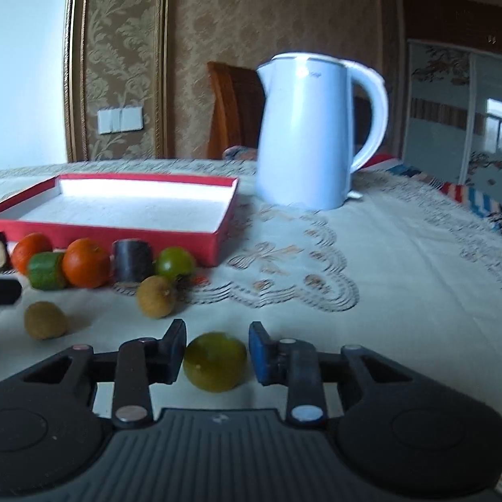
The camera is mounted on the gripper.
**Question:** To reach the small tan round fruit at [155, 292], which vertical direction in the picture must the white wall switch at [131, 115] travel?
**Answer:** Down.

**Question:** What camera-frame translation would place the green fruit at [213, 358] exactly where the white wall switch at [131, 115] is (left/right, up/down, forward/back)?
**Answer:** Left by 336 mm, up by 586 mm, forward by 907 mm.

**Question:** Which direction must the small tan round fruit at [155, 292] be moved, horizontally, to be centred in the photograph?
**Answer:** Right.

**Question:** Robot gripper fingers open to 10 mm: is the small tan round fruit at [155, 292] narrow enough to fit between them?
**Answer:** No.

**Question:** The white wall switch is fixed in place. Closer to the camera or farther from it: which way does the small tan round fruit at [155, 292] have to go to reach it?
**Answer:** Farther.

